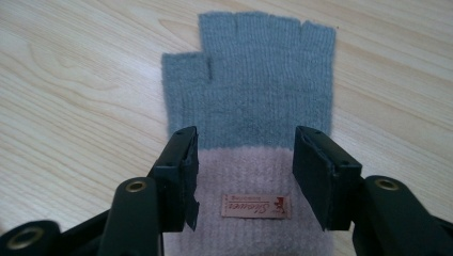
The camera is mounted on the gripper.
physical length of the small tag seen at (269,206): 31 millimeters
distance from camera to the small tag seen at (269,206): 107 millimeters
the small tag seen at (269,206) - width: 10 millimeters
